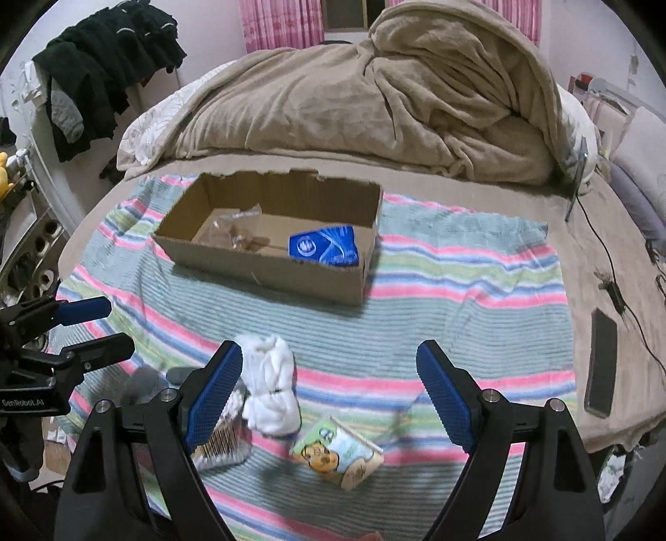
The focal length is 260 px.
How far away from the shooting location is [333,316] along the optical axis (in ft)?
0.815

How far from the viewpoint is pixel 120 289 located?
0.924ft

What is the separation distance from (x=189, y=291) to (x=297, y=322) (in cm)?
14.0

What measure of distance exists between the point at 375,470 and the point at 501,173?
1.814 feet

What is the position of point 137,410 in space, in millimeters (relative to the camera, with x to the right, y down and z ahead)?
(-66, 47, 59)

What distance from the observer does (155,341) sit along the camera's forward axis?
255 millimetres

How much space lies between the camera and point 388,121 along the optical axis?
41.4 cm

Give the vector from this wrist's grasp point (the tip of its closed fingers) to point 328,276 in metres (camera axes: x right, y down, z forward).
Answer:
(-0.002, -0.033, 0.084)

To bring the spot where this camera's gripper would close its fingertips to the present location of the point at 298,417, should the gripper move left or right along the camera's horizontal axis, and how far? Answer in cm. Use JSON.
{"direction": "left", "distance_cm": 2.8}

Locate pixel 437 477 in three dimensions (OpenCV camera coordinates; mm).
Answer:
(85, 161, 139)

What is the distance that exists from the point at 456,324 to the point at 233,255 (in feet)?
0.728

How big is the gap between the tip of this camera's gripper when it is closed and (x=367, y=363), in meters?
0.108

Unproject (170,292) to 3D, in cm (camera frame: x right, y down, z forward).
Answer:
(-19.8, 2.4, 27.4)

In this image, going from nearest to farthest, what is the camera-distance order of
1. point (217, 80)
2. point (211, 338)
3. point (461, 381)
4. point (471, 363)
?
point (461, 381) < point (471, 363) < point (211, 338) < point (217, 80)

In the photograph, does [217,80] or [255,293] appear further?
[217,80]

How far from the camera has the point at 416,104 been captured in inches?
15.05

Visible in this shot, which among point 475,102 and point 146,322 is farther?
point 475,102

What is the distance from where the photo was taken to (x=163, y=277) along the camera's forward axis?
28.3 centimetres

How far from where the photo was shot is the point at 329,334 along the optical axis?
23.9 centimetres

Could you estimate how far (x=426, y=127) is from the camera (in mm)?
406

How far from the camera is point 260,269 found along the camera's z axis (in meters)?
0.238

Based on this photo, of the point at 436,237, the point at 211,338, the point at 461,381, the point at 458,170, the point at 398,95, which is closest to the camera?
the point at 461,381

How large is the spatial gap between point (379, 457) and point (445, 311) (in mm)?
148

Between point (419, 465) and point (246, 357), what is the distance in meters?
0.172

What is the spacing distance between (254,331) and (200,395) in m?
0.174

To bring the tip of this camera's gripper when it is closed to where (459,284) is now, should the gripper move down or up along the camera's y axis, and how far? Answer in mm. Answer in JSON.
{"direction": "up", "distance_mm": 24}

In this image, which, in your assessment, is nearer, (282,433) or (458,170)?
(282,433)
